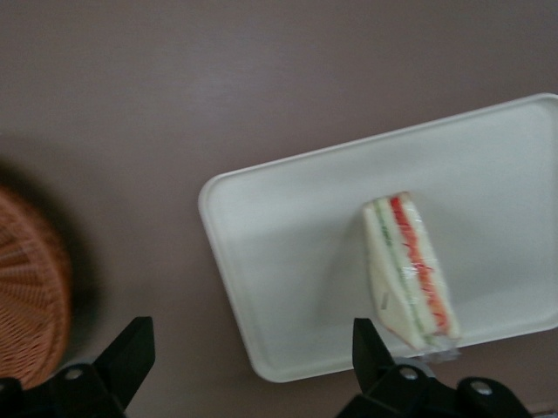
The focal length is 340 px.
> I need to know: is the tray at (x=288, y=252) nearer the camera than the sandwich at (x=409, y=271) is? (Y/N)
N
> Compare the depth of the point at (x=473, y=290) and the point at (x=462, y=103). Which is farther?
The point at (x=473, y=290) is further away.
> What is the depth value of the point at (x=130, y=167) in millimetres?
Roughly 351 mm.
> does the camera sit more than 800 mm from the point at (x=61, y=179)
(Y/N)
N
